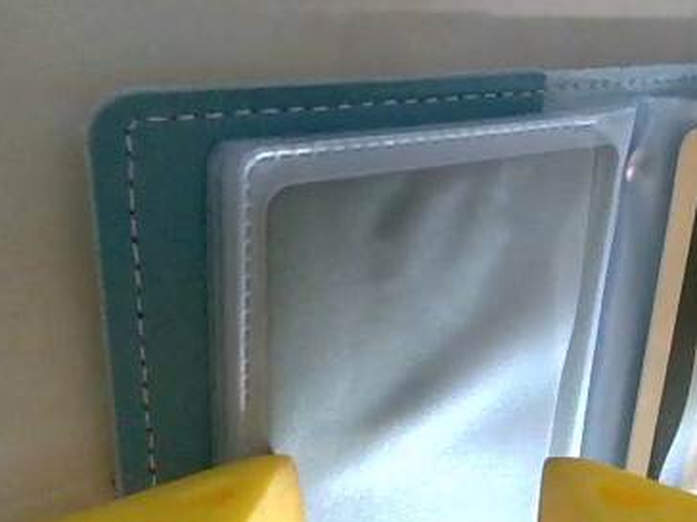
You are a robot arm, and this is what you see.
Please report the distance between the lens and the silvery card at pixel column 422, row 308. I need it in cm. -> 10.1 cm
Is the spot at pixel column 588, row 339 or the spot at pixel column 362, row 253 the nearer one? -> the spot at pixel column 362, row 253
Of the spot at pixel column 156, row 228 and the spot at pixel column 619, row 90, is the latter farther from the camera? Answer yes or no. -> yes
